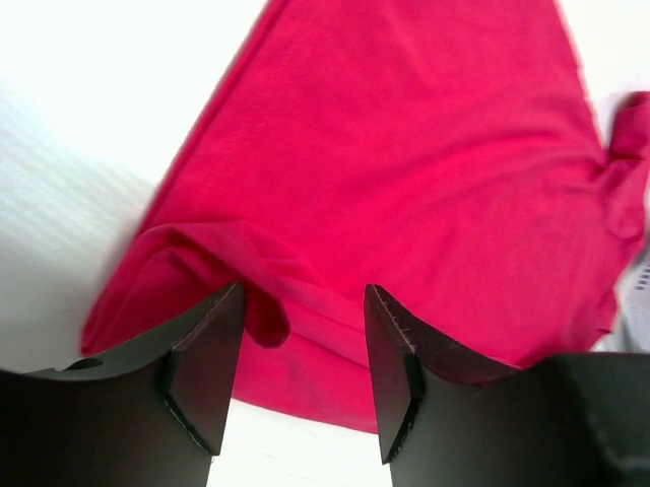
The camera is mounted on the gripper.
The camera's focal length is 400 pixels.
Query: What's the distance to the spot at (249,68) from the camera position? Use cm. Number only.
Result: 16.3
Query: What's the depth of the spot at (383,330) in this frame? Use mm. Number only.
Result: 101
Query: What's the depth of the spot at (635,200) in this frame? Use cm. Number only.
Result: 48.9
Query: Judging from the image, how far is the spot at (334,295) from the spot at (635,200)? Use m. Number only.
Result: 0.478
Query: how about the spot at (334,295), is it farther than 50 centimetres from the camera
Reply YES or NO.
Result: NO
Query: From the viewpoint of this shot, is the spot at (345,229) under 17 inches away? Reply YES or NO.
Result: YES
